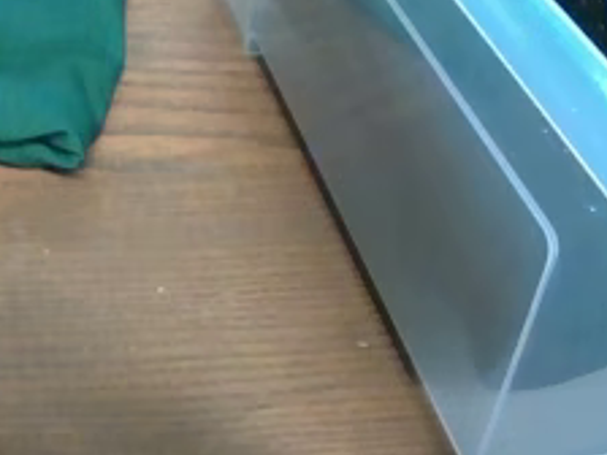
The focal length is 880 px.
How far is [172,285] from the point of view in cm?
27.7

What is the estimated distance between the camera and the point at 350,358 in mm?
269

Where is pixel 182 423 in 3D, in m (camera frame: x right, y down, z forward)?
(-0.034, 0.055, 0.244)

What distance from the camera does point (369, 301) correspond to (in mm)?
284

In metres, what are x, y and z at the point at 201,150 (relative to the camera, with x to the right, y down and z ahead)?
(-0.038, -0.028, 0.323)

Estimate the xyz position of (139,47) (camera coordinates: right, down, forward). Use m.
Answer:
(-0.068, -0.074, 0.359)

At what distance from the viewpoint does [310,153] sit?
12.32 inches

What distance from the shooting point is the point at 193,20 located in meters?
0.378

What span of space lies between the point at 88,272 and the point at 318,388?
8.1cm

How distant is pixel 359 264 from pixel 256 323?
0.142 ft

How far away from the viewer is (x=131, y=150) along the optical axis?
1.040 feet

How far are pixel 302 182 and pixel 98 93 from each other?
3.19 inches

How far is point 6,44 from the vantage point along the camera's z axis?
30.9 centimetres

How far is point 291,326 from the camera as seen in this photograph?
0.274 meters

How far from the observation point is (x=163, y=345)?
0.261 meters
